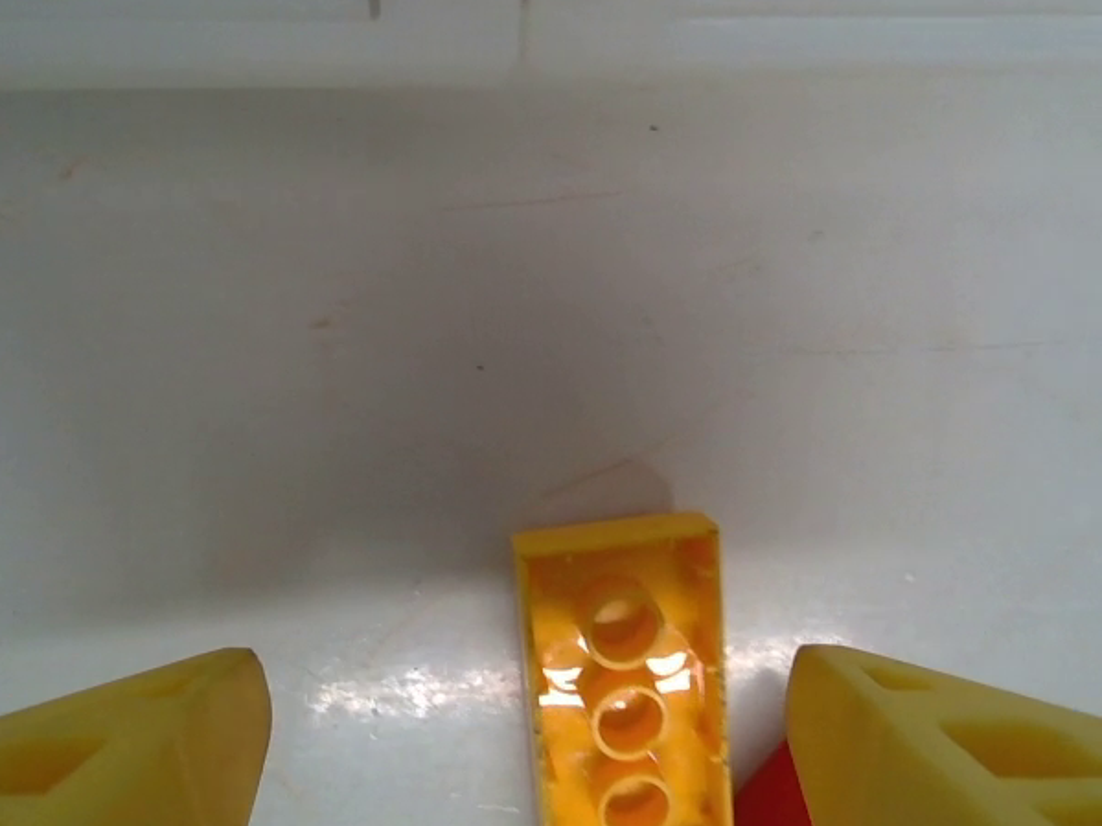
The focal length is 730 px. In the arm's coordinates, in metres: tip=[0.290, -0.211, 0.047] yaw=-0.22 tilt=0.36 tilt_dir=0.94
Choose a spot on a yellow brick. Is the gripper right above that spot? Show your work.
Yellow brick: pixel (624, 712)
Going straight down, the gripper lands at: (499, 601)
Error right in the image: about 0.019 m
Error up in the image: about -0.016 m
Image right, in the arm's axes = (cos(yaw), sin(yaw)) = (cos(-0.22), sin(-0.22)) = (0.976, -0.218)
Image up, in the arm's axes = (-sin(yaw), cos(yaw)) = (0.218, 0.976)
Move = error right * image right + error up * image up = 0.019 * (0.976, -0.218) + (-0.016) * (0.218, 0.976) = (0.015, -0.020) m
Goal = tip + move = (0.290, -0.211) + (0.015, -0.020) = (0.305, -0.231) m
Distance to move = sqrt(0.015^2 + (-0.020)^2) = 0.025 m
Lined up (within 0.02 m)? 0.025 >= 0.02, so no
